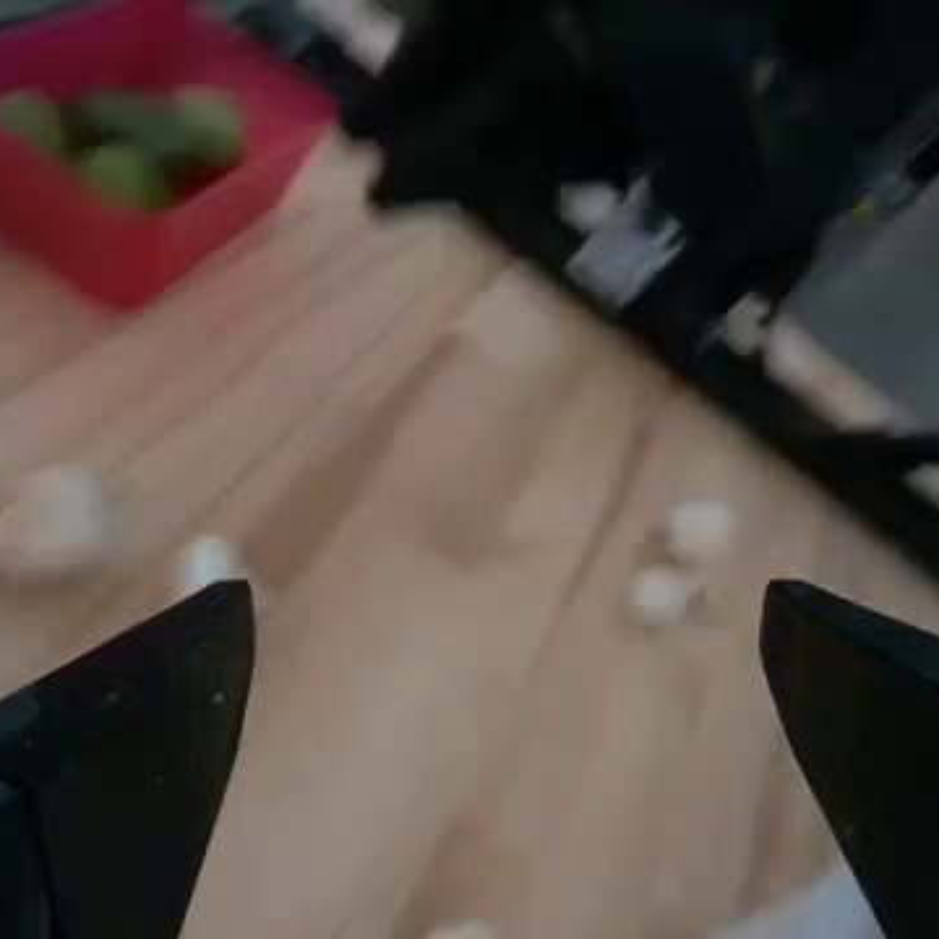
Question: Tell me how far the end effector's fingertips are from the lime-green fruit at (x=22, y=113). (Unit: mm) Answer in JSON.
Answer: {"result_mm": 382}

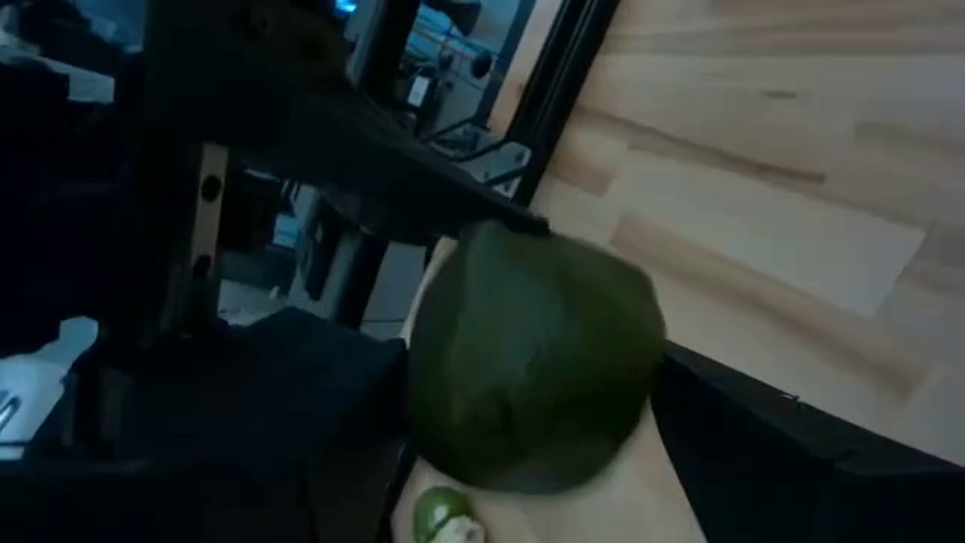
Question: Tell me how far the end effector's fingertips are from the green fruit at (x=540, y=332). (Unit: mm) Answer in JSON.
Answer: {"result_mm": 22}

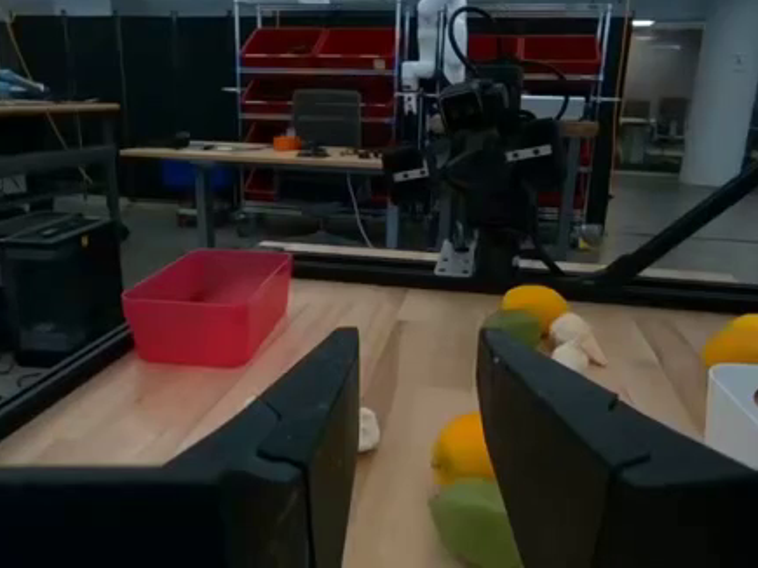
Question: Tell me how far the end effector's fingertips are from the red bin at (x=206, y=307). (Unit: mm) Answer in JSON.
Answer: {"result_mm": 438}

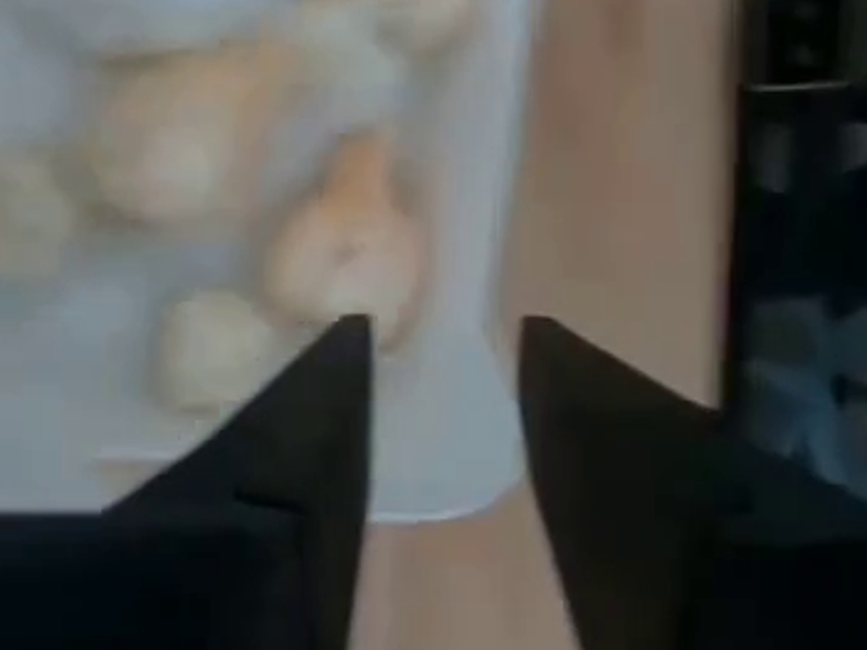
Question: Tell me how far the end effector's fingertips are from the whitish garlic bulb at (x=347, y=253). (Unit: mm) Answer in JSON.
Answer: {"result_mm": 101}

